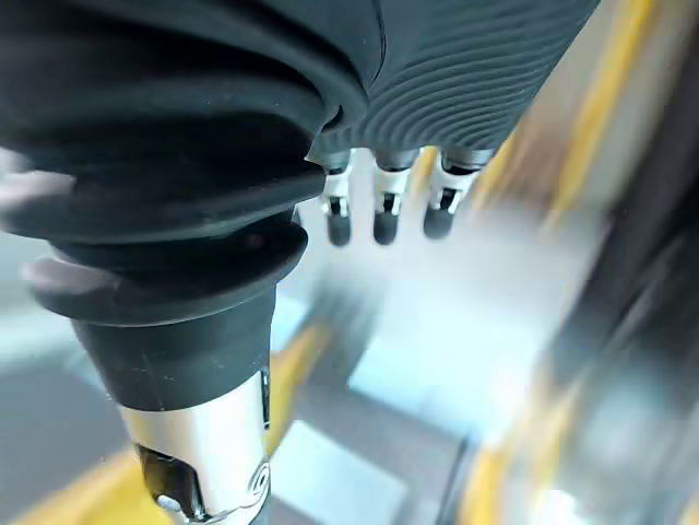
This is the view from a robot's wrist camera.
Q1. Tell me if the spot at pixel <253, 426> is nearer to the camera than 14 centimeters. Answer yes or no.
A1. yes

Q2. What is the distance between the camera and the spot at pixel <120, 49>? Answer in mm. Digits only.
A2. 40

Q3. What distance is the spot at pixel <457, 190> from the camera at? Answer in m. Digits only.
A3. 0.148

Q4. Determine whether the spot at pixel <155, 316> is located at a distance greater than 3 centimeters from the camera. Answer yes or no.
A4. yes

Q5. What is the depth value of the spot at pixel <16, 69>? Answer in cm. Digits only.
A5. 3.8

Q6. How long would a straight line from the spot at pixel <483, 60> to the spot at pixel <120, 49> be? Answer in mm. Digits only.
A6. 65

